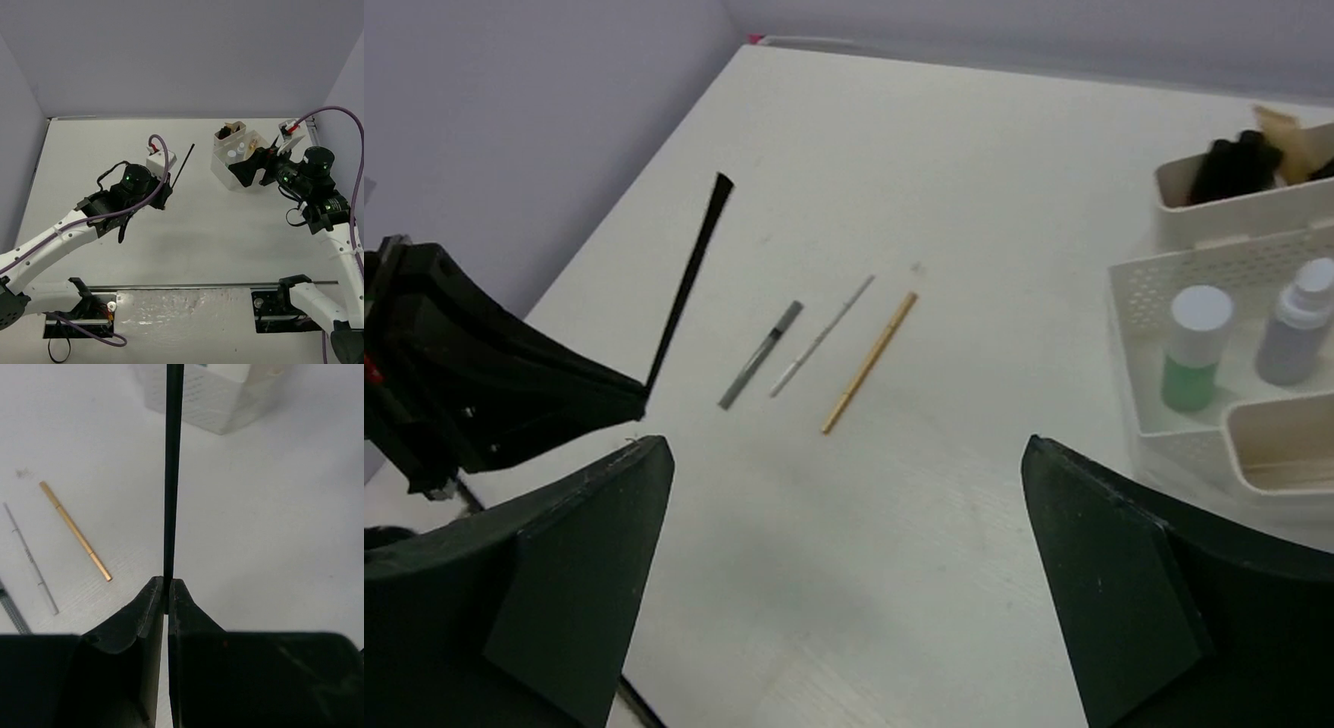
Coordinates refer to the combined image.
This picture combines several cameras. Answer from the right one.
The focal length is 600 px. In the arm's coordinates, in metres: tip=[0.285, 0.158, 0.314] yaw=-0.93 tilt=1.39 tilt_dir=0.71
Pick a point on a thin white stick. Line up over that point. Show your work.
Thin white stick: pixel (822, 334)
Going straight down, the gripper lands at: (1022, 607)
Offset right in the picture: about -0.152 m
Offset up in the picture: about 0.252 m
Picture right, in the arm's axes = (cos(yaw), sin(yaw)) = (cos(-0.93), sin(-0.93)) = (0.598, -0.802)
Picture up, in the arm's axes = (-sin(yaw), cos(yaw)) = (0.802, 0.598)
Move = offset right * picture right + offset up * picture up = -0.152 * (0.598, -0.802) + 0.252 * (0.802, 0.598) = (0.111, 0.273) m
New position = tip + move = (0.285, 0.158) + (0.111, 0.273) = (0.396, 0.431) m
Length of the move = sqrt(0.111^2 + 0.273^2) = 0.295 m
Lined up before the move (within 0.02 m)? 0.295 >= 0.02, so no
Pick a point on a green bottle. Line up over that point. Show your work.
Green bottle: pixel (1192, 364)
Going straight down, the gripper lands at: (1022, 607)
Offset right in the picture: about 0.127 m
Offset up in the picture: about 0.119 m
Picture right, in the arm's axes = (cos(yaw), sin(yaw)) = (cos(-0.93), sin(-0.93)) = (0.598, -0.802)
Picture up, in the arm's axes = (-sin(yaw), cos(yaw)) = (0.802, 0.598)
Move = offset right * picture right + offset up * picture up = 0.127 * (0.598, -0.802) + 0.119 * (0.802, 0.598) = (0.171, -0.031) m
New position = tip + move = (0.285, 0.158) + (0.171, -0.031) = (0.456, 0.127) m
Length of the move = sqrt(0.171^2 + (-0.031)^2) = 0.174 m
Lined up before the move (within 0.02 m)? 0.174 >= 0.02, so no
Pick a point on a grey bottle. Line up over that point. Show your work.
Grey bottle: pixel (1292, 327)
Going straight down, the gripper lands at: (1022, 607)
Offset right in the picture: about 0.184 m
Offset up in the picture: about 0.135 m
Picture right, in the arm's axes = (cos(yaw), sin(yaw)) = (cos(-0.93), sin(-0.93)) = (0.598, -0.802)
Picture up, in the arm's axes = (-sin(yaw), cos(yaw)) = (0.802, 0.598)
Move = offset right * picture right + offset up * picture up = 0.184 * (0.598, -0.802) + 0.135 * (0.802, 0.598) = (0.218, -0.067) m
New position = tip + move = (0.285, 0.158) + (0.218, -0.067) = (0.503, 0.091) m
Length of the move = sqrt(0.218^2 + (-0.067)^2) = 0.228 m
Lined up before the move (within 0.02 m)? 0.228 >= 0.02, so no
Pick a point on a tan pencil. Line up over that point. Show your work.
Tan pencil: pixel (869, 361)
Going straight down, the gripper lands at: (1022, 607)
Offset right in the picture: about -0.104 m
Offset up in the picture: about 0.211 m
Picture right, in the arm's axes = (cos(yaw), sin(yaw)) = (cos(-0.93), sin(-0.93)) = (0.598, -0.802)
Picture up, in the arm's axes = (-sin(yaw), cos(yaw)) = (0.802, 0.598)
Move = offset right * picture right + offset up * picture up = -0.104 * (0.598, -0.802) + 0.211 * (0.802, 0.598) = (0.107, 0.210) m
New position = tip + move = (0.285, 0.158) + (0.107, 0.210) = (0.392, 0.368) m
Length of the move = sqrt(0.107^2 + 0.210^2) = 0.236 m
Lined up before the move (within 0.02 m)? 0.236 >= 0.02, so no
